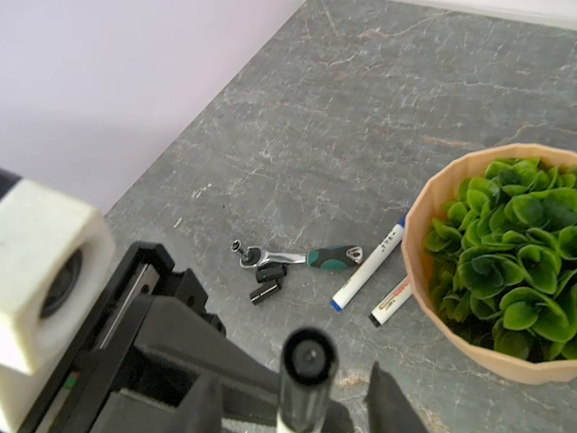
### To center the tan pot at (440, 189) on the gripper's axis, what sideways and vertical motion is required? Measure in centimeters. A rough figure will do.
right: 11, then down: 6

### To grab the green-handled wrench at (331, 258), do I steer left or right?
right

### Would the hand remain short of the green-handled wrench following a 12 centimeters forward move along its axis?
yes

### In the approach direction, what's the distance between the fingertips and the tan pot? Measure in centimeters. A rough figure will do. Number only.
19

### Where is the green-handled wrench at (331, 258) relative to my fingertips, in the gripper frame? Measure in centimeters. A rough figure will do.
right: 4, then down: 18, then forward: 27

